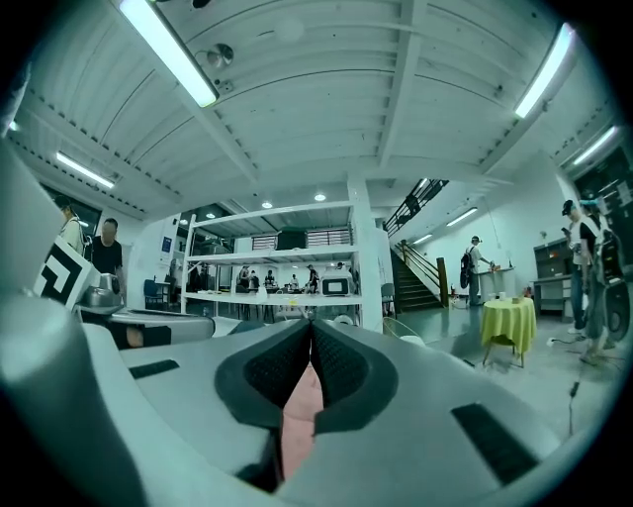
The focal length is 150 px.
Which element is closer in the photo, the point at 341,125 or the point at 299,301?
the point at 299,301

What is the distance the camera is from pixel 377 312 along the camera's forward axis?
133.0 centimetres

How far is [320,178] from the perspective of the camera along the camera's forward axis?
2095 millimetres

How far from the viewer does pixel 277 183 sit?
2182mm

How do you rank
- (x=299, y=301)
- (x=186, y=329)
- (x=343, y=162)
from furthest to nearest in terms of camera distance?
(x=343, y=162)
(x=299, y=301)
(x=186, y=329)

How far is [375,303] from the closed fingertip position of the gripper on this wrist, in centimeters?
146.7

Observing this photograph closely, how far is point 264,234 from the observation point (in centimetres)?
195.7

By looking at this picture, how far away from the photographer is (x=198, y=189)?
2.357 m

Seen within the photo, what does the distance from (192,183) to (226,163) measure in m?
0.938

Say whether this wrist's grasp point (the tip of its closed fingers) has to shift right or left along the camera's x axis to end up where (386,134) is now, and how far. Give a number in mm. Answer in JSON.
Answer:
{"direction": "right", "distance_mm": 879}

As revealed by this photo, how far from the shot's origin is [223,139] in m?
1.375

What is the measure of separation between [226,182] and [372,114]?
239.8 centimetres

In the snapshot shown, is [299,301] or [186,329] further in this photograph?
[299,301]

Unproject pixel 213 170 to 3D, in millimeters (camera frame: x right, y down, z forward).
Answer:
(-1618, -1262, 2000)

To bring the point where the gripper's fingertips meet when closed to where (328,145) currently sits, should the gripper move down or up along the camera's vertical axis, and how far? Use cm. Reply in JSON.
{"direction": "up", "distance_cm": 142.5}

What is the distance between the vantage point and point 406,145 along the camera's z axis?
1613mm

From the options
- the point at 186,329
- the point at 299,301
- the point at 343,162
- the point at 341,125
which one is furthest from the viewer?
the point at 343,162

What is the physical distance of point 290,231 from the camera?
1.370m

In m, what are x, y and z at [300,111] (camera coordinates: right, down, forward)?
(-0.135, -1.474, 1.267)

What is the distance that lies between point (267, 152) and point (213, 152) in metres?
0.794

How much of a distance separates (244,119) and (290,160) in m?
0.858

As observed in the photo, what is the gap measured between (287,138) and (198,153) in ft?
4.375

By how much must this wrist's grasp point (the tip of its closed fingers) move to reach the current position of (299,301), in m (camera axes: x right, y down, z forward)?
(-0.103, 0.375, 1.054)

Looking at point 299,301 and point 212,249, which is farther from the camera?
point 212,249

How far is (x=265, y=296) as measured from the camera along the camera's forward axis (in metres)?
1.256

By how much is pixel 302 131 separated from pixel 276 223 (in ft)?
3.848

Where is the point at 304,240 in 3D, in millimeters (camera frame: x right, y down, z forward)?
(-80, -77, 1363)
